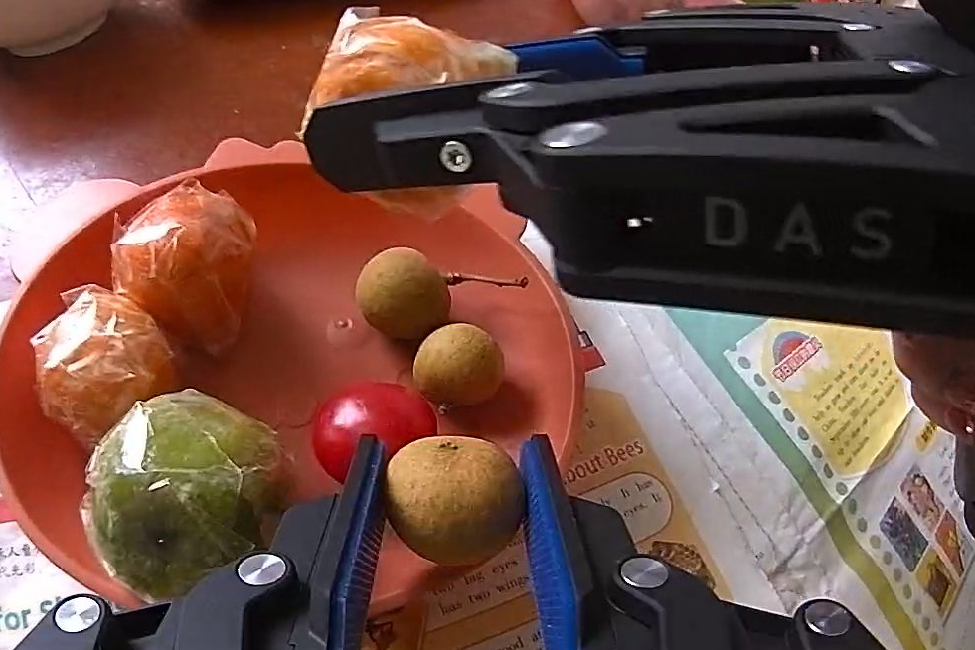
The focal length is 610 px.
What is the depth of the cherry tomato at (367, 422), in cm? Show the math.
True span ≈ 2.9 cm
Opposite edges: (313, 450), (421, 395)
Span in pixels = √((421 - 313)² + (450 - 395)²) = 121 px
Distance = focal length · true span / span in pixels = 610 · 2.9 / 121 = 14.6 cm
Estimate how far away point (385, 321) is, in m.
0.168
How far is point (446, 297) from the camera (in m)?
0.172
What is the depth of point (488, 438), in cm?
16.5
